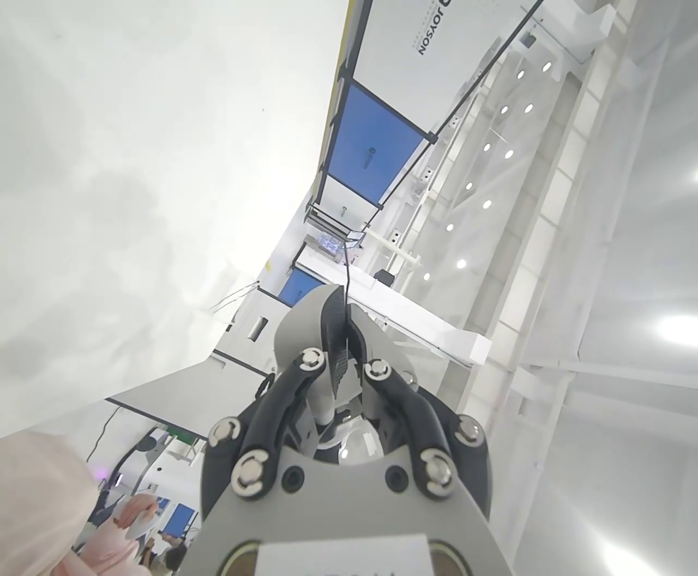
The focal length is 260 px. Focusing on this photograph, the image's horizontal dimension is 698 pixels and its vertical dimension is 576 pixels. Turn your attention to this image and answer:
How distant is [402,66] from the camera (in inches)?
74.49

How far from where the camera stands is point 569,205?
14.210 ft

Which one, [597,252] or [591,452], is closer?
[591,452]

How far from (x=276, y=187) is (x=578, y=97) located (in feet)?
24.420

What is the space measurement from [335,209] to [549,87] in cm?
533.8

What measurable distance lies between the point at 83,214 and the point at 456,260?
6.056 metres

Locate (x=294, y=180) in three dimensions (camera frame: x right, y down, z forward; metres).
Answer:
(-0.111, -0.271, 0.539)

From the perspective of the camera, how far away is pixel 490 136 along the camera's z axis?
19.835ft

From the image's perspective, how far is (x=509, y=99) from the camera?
225.24 inches

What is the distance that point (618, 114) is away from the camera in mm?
4000

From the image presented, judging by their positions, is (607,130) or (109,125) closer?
(109,125)

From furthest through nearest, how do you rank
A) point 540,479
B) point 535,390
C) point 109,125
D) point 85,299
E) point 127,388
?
point 535,390
point 540,479
point 127,388
point 85,299
point 109,125

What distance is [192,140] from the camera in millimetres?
204

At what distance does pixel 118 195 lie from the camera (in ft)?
0.546

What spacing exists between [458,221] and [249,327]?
603.6 centimetres

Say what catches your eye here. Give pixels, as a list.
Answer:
- zip tie [347,273]

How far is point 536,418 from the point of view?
3657mm

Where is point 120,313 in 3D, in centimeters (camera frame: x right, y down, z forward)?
(-21.5, 1.0, 23.3)
